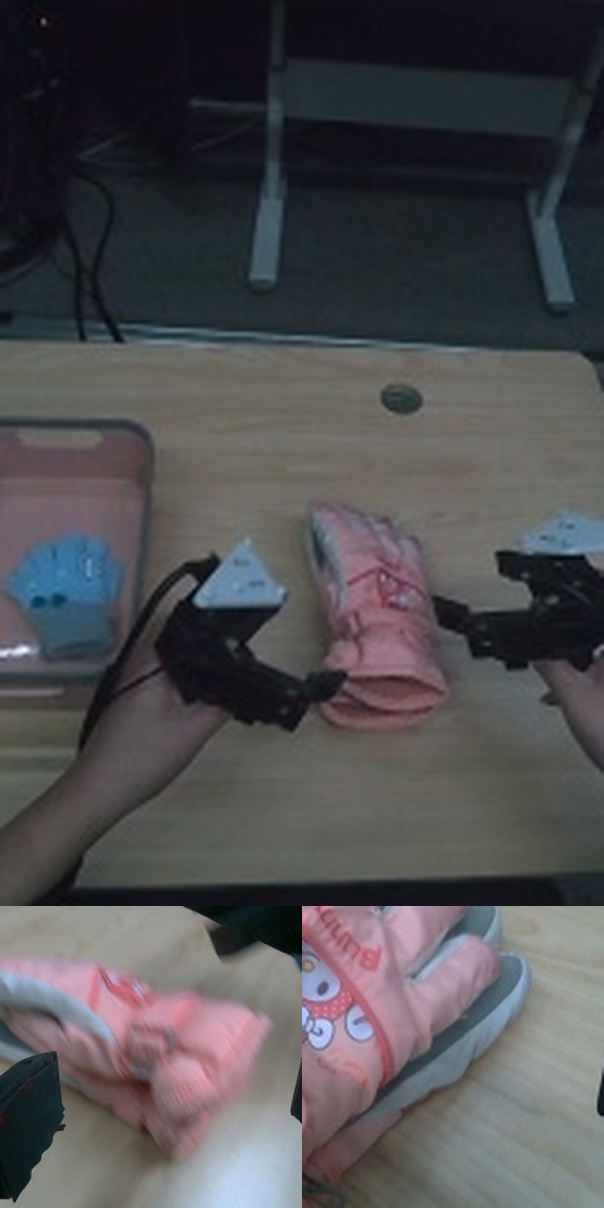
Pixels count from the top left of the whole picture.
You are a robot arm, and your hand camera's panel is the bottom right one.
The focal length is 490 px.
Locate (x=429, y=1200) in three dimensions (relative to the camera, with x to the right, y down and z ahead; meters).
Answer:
(-0.010, 0.056, 0.199)

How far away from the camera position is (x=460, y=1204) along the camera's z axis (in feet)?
0.65

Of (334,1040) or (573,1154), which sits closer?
(334,1040)

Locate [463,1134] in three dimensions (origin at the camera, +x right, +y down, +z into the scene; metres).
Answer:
(0.003, 0.032, 0.212)

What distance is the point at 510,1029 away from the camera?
0.783 ft

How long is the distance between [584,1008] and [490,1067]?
5.6cm

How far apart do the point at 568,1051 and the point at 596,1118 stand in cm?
3.3

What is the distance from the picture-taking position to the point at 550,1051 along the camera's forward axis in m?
0.23

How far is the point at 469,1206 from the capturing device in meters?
0.20

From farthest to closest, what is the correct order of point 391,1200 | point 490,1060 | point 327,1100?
point 490,1060 → point 391,1200 → point 327,1100

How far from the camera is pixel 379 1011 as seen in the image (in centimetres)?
16.4

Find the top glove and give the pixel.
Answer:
(307, 1006)

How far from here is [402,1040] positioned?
0.17 meters

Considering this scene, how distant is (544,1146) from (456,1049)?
0.174ft

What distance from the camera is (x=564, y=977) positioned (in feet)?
0.84

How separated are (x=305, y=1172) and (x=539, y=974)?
15.1 cm

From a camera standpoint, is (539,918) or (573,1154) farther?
(539,918)

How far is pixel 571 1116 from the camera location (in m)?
0.22
